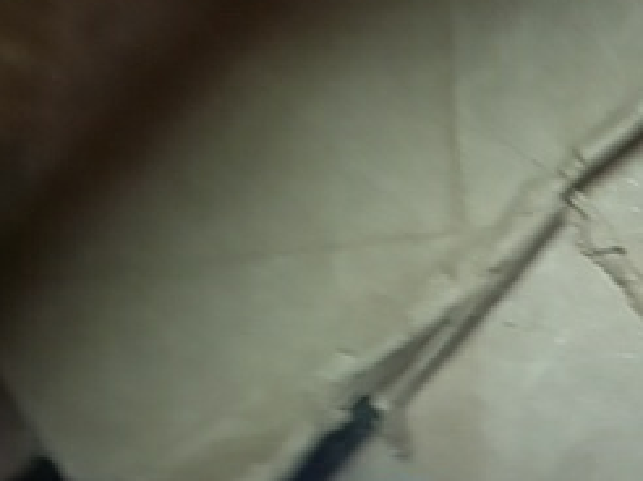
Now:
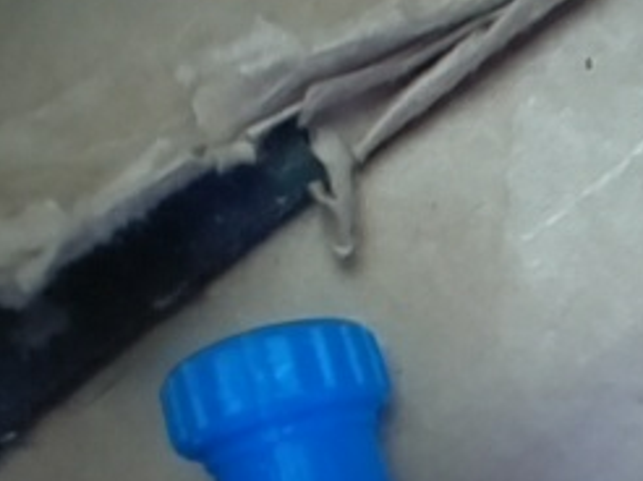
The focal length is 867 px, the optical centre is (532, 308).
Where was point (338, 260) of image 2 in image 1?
[396, 455]
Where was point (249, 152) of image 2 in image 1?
[344, 416]
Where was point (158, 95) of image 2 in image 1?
[291, 387]
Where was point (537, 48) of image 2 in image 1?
[481, 321]
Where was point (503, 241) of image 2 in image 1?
[481, 428]
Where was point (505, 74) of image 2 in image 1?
[467, 338]
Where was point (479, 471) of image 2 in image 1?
out of view
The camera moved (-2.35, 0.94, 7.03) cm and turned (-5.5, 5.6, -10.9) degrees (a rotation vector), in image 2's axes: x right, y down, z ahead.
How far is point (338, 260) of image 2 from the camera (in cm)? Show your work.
Match in image 1: (396, 455)
Lens distortion: small
Without the rotation = (396, 455) rotated by (5.5, -5.6, 10.9) degrees = (292, 337)
Parallax in y = 337 - 260 = 77 px
Pixels from centre = 337 - 308 = 29 px
Depth = (focal length * move down - pixels from centre * move ahead) / parallax = (867 * 0.94 - 29 * 7.03) / 77 = (814.98 - 203.87) / 77 = 611.11 / 77 = 7.9 cm
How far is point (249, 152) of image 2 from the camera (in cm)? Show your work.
Match in image 1: (344, 416)
Lens distortion: small
Without the rotation = (344, 416) rotated by (5.5, -5.6, 10.9) degrees = (245, 288)
Parallax in y = 288 - 152 = 136 px
Pixels from centre = 288 - 308 = -20 px
Depth = (focal length * move down - pixels from centre * move ahead) / parallax = (867 * 0.94 - (-20) * 7.03) / 136 = (814.98 - (-140.6)) / 136 = 955.58 / 136 = 7.0 cm
